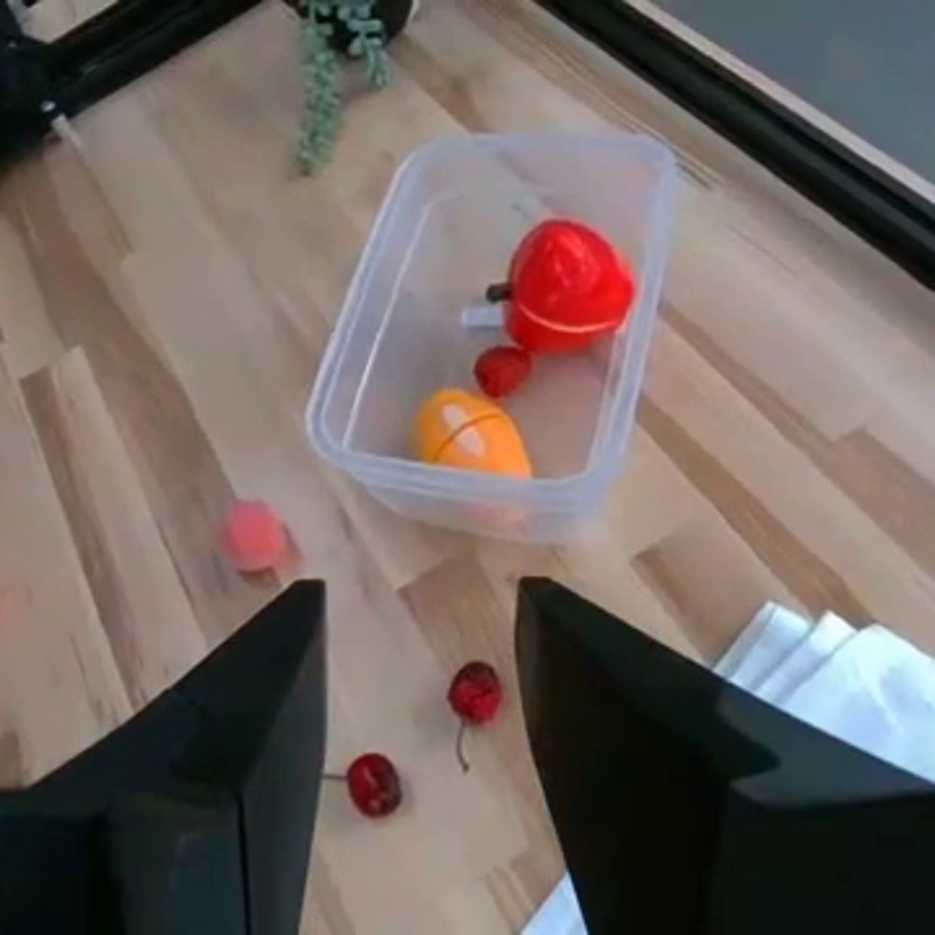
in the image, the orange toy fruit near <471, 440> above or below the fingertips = Above
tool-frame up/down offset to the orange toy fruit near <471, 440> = 6 cm down
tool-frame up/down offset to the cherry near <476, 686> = 14 cm down
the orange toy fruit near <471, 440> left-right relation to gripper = Right
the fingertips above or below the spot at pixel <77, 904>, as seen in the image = Above
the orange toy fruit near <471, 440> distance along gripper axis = 25 cm
